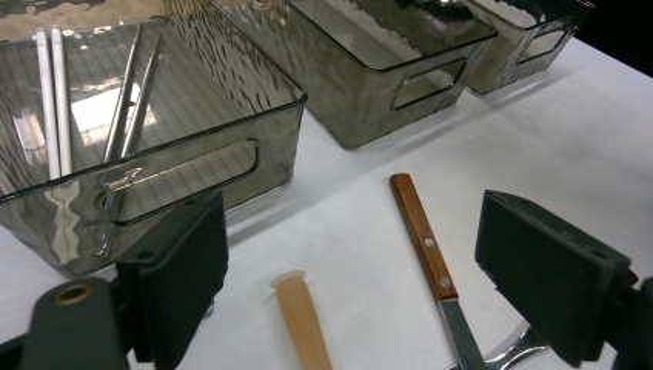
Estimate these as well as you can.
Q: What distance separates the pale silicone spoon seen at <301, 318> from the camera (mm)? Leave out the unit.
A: 179
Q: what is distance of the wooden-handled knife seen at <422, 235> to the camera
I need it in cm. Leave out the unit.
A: 22.6
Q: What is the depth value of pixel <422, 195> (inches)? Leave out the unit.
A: 10.3
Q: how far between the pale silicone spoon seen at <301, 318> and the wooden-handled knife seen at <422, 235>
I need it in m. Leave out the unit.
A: 0.099
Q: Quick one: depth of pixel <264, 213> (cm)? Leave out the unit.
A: 22.8
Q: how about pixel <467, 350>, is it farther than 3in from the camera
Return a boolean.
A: true
